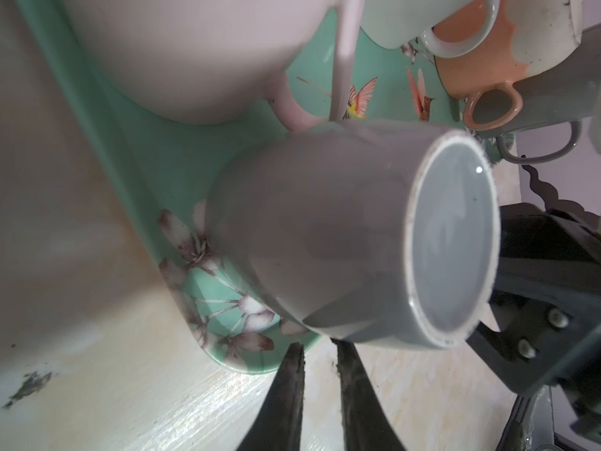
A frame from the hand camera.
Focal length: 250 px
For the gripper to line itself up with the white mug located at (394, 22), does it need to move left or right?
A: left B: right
B: right

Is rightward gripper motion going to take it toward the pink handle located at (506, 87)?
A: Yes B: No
A: Yes

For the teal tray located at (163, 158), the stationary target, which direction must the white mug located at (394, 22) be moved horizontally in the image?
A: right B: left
B: left

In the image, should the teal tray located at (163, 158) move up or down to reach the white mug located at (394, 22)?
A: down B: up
B: up

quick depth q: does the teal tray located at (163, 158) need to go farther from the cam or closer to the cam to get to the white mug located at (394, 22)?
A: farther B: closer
A: farther

